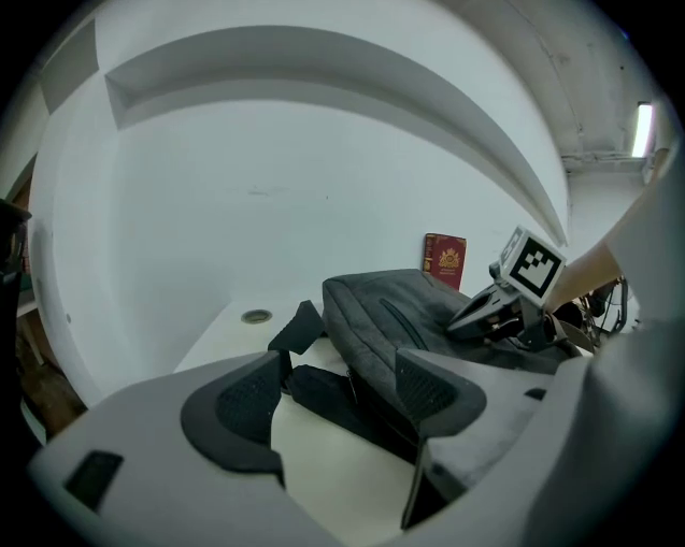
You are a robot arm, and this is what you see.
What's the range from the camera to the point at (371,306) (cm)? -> 25.3 centimeters.
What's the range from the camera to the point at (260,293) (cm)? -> 39.9 centimeters.
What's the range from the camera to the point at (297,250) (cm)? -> 40.6 centimeters.
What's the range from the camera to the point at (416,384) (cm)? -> 6.6 centimeters.
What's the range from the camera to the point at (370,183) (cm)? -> 42.4 centimeters.
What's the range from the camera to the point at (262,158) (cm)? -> 33.1 centimeters.
